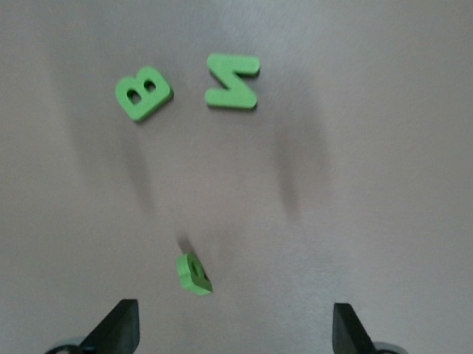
Prompt: How far above or below the gripper's pointing line is the small green letter at (141, 94) in the wrist camera image (centimeters)? Digits only. Use signs: + is up.
Response: +12.0

Prompt: What advance is still needed to bring the fingertips level with the small green letter at (141, 94) (centimeters)? Digits only.
Response: 4.8

Prompt: How far do I need to slide sideways to line up with the small green letter at (141, 94) (centimeters)? Digits only. Count left as positive.
Response: +6.1

